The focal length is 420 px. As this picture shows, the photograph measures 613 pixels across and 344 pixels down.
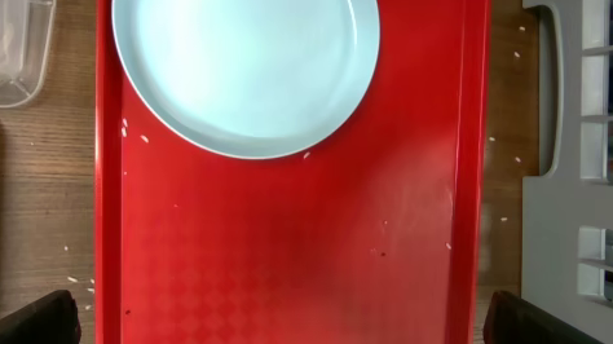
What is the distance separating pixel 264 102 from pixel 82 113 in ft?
0.41

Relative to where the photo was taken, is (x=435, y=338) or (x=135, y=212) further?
(x=435, y=338)

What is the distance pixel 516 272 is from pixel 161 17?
375 mm

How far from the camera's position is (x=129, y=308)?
0.937 feet

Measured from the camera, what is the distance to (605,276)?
350 millimetres

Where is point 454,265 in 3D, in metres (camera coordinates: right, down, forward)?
(0.128, 0.081, 0.371)

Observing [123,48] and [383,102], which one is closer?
[123,48]

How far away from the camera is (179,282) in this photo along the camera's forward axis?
0.29 metres

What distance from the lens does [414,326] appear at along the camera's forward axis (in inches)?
14.31

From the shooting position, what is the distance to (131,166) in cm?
27.9

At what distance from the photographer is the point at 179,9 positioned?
27.9 cm

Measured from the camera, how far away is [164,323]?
29.4 cm

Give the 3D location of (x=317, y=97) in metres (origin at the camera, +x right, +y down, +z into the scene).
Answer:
(0.008, -0.056, 0.316)

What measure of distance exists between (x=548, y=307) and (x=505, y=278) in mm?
40

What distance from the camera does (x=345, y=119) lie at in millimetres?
329

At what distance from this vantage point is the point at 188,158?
0.956 ft

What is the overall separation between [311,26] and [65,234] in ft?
0.74

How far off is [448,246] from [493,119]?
11.9 centimetres

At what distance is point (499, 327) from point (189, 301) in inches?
9.80

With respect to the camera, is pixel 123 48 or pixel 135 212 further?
pixel 135 212

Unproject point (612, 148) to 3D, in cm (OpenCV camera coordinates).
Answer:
(23.7, -1.9, 33.4)

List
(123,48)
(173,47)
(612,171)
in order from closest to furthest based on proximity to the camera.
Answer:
(123,48)
(173,47)
(612,171)

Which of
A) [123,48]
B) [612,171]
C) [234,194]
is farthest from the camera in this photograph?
[612,171]
